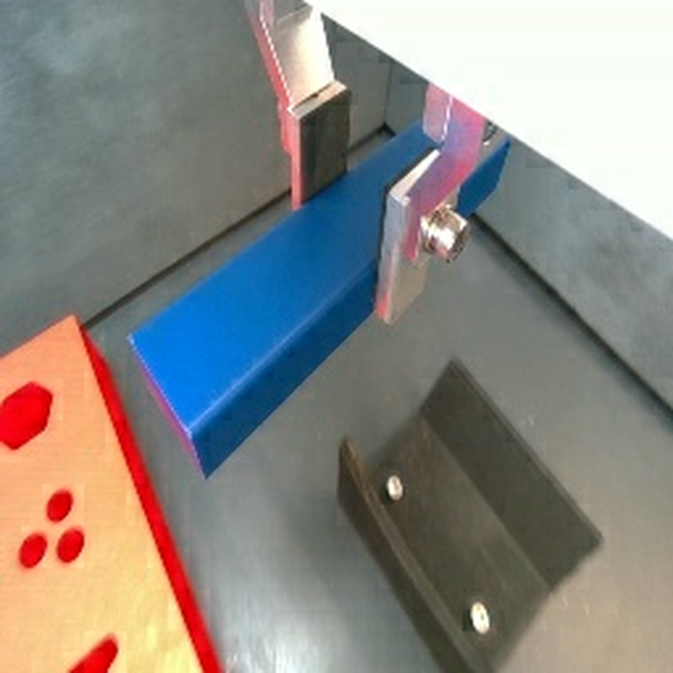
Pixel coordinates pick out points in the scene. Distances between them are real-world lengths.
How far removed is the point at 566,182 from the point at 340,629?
0.313 m

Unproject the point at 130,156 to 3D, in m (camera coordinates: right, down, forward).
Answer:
(-0.162, -0.112, 0.334)

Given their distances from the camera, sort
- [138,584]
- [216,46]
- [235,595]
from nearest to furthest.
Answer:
1. [138,584]
2. [235,595]
3. [216,46]

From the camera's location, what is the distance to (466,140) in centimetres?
10.5

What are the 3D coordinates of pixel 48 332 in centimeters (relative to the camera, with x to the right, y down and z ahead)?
(-19.3, -0.3, 28.1)

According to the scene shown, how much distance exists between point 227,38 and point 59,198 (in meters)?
0.171

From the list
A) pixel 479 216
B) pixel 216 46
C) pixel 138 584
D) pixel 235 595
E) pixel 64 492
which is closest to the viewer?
pixel 138 584

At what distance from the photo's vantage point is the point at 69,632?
20.7 centimetres

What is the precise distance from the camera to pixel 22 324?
317 millimetres

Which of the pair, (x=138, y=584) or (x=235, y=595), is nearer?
(x=138, y=584)

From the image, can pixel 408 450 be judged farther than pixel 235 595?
Yes

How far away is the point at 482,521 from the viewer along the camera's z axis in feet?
0.888

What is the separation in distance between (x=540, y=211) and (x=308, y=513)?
0.269 metres

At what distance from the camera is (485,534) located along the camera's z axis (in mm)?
267

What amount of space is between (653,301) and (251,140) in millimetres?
343

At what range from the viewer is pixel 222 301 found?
0.128 m

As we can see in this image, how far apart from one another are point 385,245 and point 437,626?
158 millimetres

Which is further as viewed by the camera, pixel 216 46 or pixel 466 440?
pixel 216 46

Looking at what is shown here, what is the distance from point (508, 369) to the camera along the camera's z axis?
0.325m

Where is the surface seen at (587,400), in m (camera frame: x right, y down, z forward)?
(0.199, 0.036, 0.314)

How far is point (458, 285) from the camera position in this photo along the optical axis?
0.360 m

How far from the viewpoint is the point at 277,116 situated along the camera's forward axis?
1.257ft

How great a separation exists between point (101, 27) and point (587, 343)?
42.9 cm
